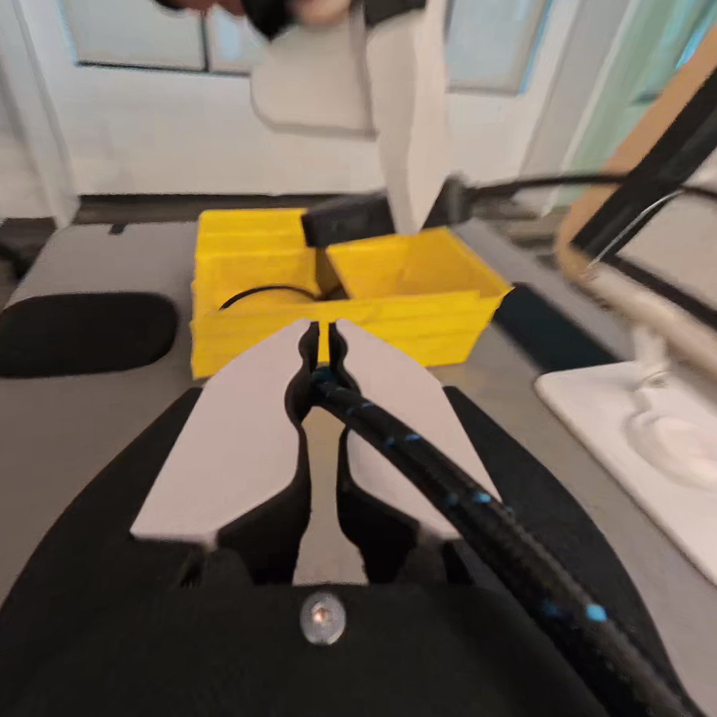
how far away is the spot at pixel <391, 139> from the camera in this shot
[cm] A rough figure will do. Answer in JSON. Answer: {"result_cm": 11}
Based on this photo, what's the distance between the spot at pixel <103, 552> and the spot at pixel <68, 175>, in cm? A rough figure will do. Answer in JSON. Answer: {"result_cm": 304}
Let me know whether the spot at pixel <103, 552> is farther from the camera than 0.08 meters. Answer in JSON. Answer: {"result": false}
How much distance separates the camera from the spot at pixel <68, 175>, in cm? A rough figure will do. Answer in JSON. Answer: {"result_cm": 225}
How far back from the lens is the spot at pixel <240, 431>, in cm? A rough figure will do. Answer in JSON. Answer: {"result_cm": 8}
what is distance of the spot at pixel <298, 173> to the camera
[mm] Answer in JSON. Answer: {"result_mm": 2743}
